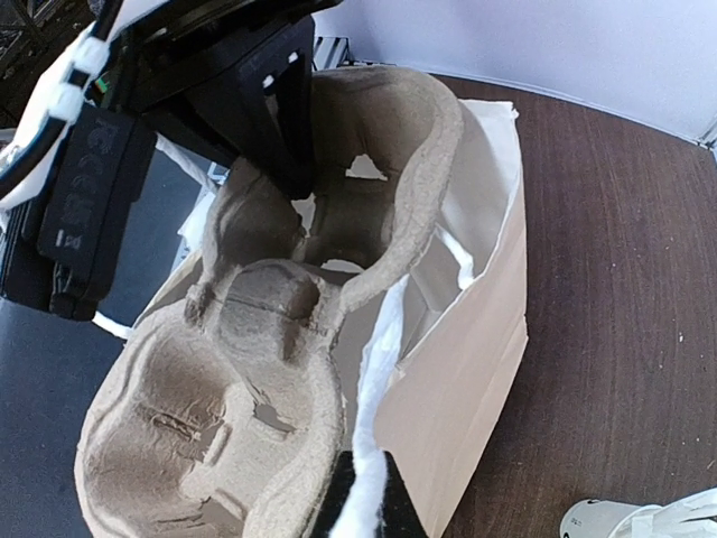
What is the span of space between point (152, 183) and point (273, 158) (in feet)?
1.423

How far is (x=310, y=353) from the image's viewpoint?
0.113m

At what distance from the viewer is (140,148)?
2.97 inches

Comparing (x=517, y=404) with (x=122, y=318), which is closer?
(x=517, y=404)

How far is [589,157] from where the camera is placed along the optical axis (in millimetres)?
466

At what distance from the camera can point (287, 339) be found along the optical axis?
11.6 cm

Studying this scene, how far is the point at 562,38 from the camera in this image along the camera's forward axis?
1.499ft

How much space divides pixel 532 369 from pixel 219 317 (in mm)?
349

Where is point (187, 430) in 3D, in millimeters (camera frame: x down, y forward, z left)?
(67, 135, 72)

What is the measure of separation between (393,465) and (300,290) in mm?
62

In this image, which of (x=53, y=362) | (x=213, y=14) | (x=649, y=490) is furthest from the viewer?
(x=53, y=362)

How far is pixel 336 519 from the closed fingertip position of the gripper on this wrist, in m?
0.032

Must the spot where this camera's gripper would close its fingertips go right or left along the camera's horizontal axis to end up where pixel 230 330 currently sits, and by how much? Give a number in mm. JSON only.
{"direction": "left", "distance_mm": 48}

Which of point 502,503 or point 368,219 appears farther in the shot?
point 502,503

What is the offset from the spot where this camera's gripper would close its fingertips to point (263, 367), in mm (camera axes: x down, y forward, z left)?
(-21, 28, 35)

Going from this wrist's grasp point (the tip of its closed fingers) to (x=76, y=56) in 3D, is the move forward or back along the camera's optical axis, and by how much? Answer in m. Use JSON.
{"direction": "back", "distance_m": 0.033}

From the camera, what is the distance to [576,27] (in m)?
0.432

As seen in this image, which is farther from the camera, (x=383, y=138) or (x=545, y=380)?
(x=545, y=380)

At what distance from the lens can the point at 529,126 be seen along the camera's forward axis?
487 mm

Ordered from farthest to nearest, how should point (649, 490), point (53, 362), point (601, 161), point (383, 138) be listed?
1. point (601, 161)
2. point (53, 362)
3. point (649, 490)
4. point (383, 138)

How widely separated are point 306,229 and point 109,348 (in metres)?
0.377

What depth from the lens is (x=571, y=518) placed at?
0.292 m

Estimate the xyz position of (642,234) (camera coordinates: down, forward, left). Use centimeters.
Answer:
(-4.3, 42.2, -38.0)

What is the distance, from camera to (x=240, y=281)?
0.429 ft

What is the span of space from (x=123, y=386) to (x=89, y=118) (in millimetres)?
106

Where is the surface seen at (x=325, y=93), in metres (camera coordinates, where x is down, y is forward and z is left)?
(-0.077, 0.157, 0.017)

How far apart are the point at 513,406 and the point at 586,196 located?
11.45 inches
